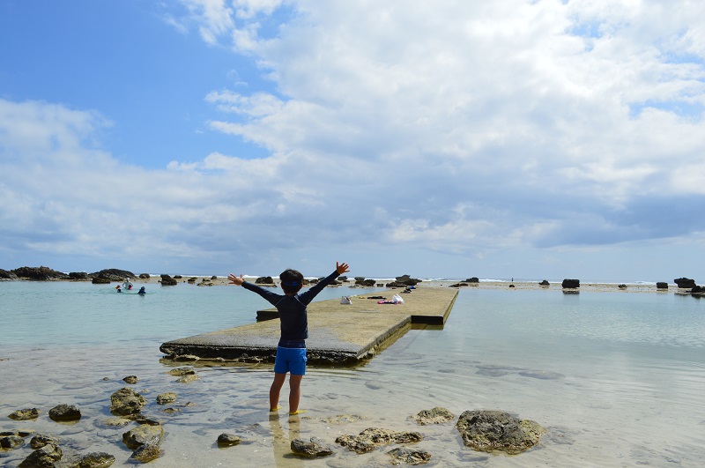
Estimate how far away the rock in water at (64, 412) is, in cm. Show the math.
Opposite edges: (48, 414), (81, 413)
Real size ≈ 39.2 cm
Size in pixels = √((81 - 48)² + (414 - 413)²) = 33 px
Focal length ≈ 500 px
Distance = focal length · real size / size in pixels = 500 · 39.2 / 33 = 593.9 cm
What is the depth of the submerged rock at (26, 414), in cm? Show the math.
Opposite edges: (7, 416), (40, 412)
Real size ≈ 39.5 cm
Size in pixels = √((40 - 7)² + (416 - 412)²) = 33 px
Distance = focal length · real size / size in pixels = 500 · 39.5 / 33 = 598.5 cm
